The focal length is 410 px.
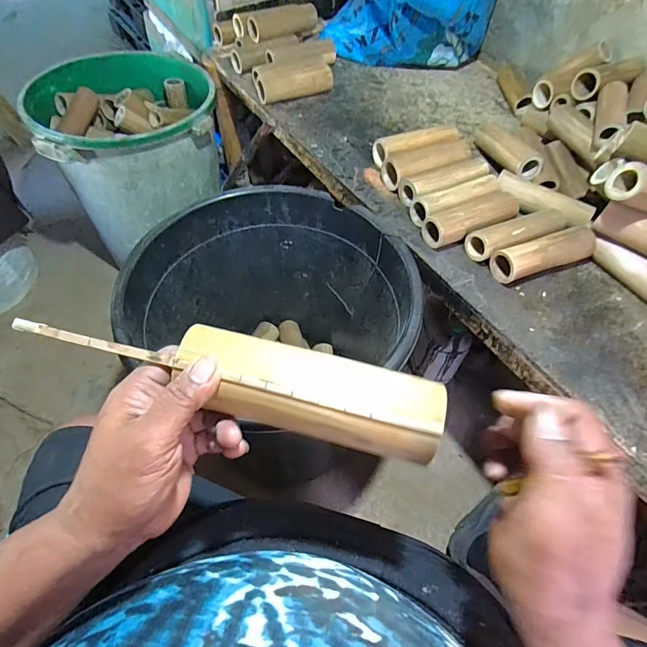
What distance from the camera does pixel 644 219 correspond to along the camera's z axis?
0.66 m

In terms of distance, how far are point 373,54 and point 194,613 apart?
1.26 m

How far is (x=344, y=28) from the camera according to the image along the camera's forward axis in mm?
1074

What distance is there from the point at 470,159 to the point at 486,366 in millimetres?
532

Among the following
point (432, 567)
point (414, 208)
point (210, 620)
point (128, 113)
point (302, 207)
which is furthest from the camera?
point (128, 113)

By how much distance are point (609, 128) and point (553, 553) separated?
2.675ft

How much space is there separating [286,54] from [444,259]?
2.368 feet

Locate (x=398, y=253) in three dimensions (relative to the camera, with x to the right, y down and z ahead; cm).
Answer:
(12.8, -12.0, 69.8)

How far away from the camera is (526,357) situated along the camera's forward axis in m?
0.60

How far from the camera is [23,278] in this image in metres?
1.27

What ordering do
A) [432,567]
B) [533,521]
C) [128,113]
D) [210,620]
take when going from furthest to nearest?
[128,113] → [432,567] → [210,620] → [533,521]

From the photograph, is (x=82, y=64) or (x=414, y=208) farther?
(x=82, y=64)

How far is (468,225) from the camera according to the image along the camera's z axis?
69.8 centimetres

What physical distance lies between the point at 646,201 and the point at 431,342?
52.0cm

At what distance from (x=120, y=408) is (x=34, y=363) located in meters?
1.10

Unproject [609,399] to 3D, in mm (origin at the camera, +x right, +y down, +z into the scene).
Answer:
(395, 106, 564)

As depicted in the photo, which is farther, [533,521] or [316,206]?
[316,206]

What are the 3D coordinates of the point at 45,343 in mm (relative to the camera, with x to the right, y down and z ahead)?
(-778, 56, 1144)

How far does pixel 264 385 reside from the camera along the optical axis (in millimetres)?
262

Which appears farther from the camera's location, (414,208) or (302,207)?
(302,207)

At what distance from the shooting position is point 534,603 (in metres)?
0.20

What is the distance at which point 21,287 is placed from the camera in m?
1.26

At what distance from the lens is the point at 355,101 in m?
1.01
